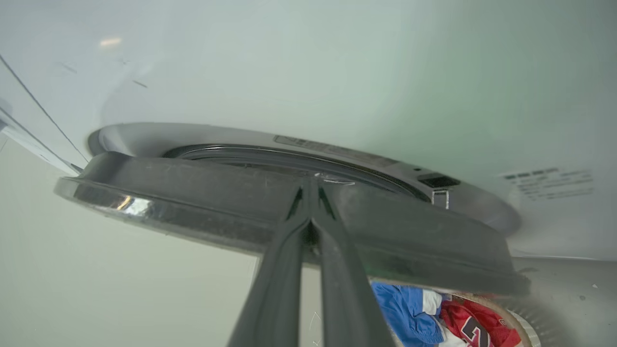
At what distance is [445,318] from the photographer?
19.43 inches

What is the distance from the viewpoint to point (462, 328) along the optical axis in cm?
46.2

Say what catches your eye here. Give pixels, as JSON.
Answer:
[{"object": "ajar door", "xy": [168, 193]}, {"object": "washer", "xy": [338, 72]}]

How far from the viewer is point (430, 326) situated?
488 mm

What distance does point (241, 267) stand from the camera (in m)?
0.510
